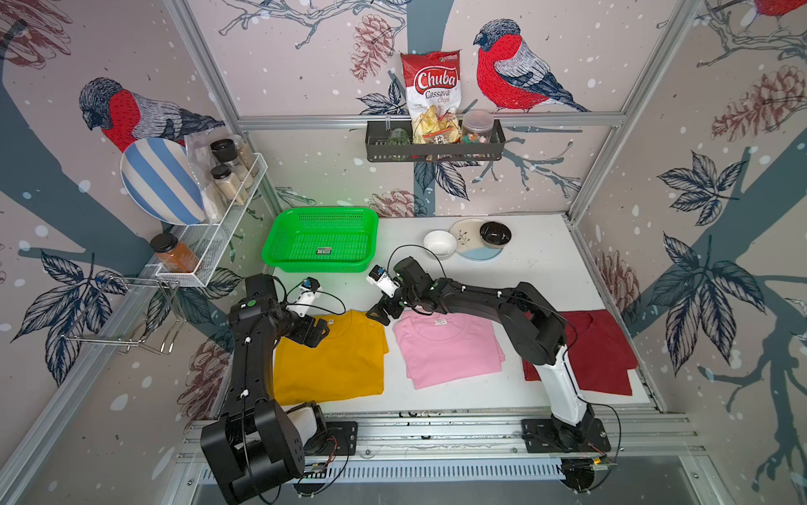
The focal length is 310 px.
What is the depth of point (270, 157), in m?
1.067
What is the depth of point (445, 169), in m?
1.146
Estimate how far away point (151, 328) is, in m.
0.678
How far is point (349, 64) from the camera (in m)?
0.852
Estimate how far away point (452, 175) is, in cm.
117.3
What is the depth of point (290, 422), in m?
0.445
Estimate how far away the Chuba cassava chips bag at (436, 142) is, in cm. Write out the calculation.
Real span ≈ 14.6 cm
Edges: (412, 144), (460, 140)
Span in the image = √((460 − 412)² + (144 − 140)²) = 48 px
Depth = focal length × real span ÷ span in the image = 310 × 14.6 ÷ 48 = 94.3 cm
